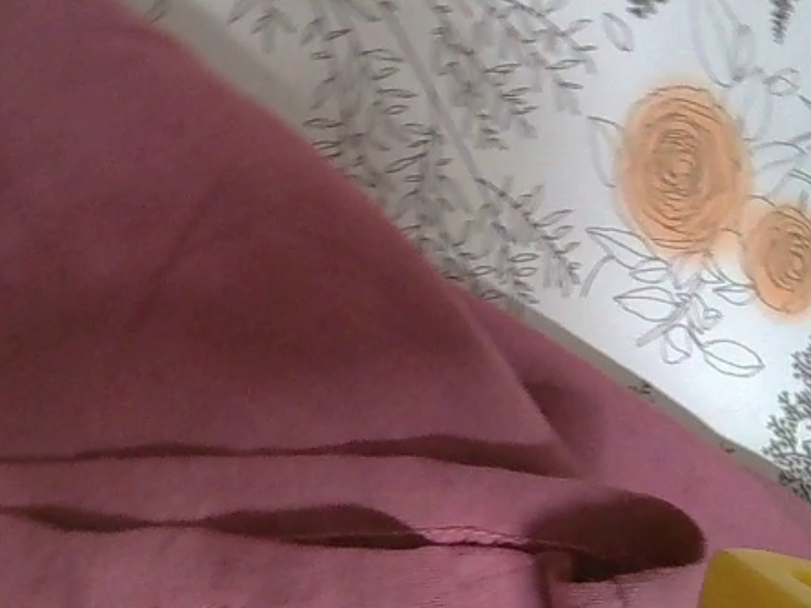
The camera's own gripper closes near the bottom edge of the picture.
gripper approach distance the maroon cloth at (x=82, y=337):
1.0 inches
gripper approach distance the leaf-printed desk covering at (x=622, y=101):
3.9 inches
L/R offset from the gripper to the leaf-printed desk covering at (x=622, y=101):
right: 2.5 inches
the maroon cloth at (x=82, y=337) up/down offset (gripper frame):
up: 1.0 inches
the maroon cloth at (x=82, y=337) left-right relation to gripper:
left
